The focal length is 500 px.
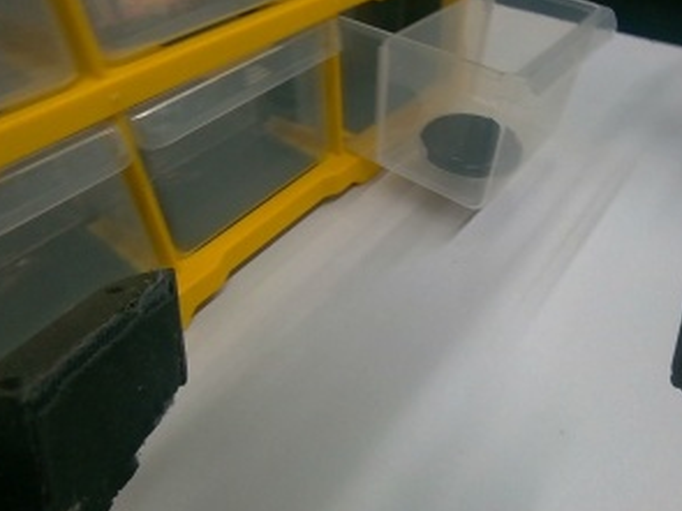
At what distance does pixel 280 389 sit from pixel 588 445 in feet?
0.440

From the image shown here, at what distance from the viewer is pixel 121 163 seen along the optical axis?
0.188 m

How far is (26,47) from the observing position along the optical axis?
0.524ft

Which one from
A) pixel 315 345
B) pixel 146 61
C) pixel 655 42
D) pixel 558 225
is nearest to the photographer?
pixel 146 61

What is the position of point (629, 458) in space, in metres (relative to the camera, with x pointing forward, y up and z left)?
(0.196, -0.084, -0.119)

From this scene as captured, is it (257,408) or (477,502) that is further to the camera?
(257,408)

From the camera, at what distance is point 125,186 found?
0.674ft

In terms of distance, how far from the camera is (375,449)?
20.6 cm

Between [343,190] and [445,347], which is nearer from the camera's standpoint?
[445,347]

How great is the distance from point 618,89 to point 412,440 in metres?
0.363

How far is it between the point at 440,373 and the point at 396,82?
144 millimetres

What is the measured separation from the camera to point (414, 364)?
233 millimetres

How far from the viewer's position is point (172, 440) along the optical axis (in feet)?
0.701

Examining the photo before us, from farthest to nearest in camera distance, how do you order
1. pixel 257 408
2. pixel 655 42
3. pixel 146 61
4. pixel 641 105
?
pixel 655 42
pixel 641 105
pixel 257 408
pixel 146 61

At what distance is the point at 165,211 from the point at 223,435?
9.9 centimetres

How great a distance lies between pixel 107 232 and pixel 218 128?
6.5 centimetres

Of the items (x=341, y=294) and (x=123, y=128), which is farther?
(x=341, y=294)

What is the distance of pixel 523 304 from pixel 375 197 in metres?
0.115

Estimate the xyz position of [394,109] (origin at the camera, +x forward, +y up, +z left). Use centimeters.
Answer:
(26.2, 7.7, -2.8)

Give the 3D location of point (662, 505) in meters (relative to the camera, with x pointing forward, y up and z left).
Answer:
(0.183, -0.097, -0.124)

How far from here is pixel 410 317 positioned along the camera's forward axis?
25.2 cm

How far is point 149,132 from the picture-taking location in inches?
7.52

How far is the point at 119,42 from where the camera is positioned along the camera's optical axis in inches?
7.07
